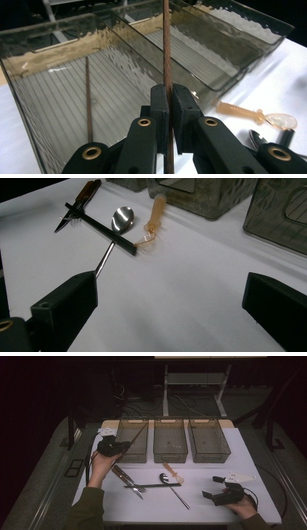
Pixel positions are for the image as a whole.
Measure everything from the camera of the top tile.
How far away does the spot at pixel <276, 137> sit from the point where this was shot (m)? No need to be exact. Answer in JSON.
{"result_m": 0.26}
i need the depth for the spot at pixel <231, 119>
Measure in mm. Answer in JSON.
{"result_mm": 268}
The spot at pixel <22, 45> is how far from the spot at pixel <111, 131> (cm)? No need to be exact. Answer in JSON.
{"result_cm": 20}
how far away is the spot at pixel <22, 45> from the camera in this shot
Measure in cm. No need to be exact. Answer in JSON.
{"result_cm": 25}
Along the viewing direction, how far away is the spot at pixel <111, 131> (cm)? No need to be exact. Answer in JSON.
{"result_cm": 23}
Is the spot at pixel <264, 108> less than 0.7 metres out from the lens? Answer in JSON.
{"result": true}
